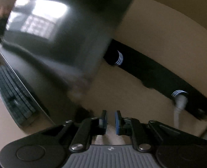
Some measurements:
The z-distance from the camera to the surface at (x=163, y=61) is 303 mm.
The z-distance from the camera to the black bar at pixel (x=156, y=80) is 325 mm.
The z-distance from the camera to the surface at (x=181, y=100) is 276 mm.
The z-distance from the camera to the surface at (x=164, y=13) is 261 mm.
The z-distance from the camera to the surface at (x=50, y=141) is 58 mm.
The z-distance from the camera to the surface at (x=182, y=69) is 282 mm.
